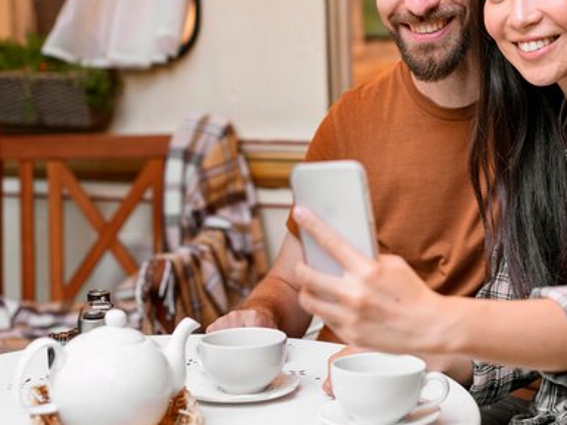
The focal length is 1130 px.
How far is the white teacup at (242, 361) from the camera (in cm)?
157.2
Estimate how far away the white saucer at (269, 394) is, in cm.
161.9
